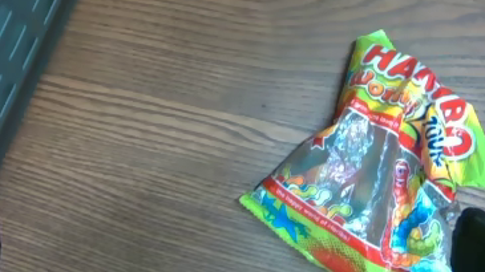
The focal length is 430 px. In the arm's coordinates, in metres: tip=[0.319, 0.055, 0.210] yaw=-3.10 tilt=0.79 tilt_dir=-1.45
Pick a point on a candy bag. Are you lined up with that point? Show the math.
Candy bag: pixel (355, 199)
Where the gripper would land if lowered straight down: (241, 231)
Gap right in the picture ≈ 0.071 m
Gap up in the picture ≈ 0.018 m
Picture right, in the arm's axes = (cos(yaw), sin(yaw)) = (cos(-3.10), sin(-3.10)) = (-0.999, -0.042)
Picture up, in the arm's axes = (-sin(yaw), cos(yaw)) = (0.042, -0.999)
Move = gap right × picture right + gap up × picture up = 0.071 × (-0.999, -0.042) + 0.018 × (0.042, -0.999) = (-0.070, -0.021) m
Goal = tip + move = (0.319, 0.055) + (-0.070, -0.021) = (0.249, 0.034) m
Distance to move = √((-0.070)² + (-0.021)²) = 0.073 m
Lined up (within 0.02 m)? 0.073 ≥ 0.02, so no
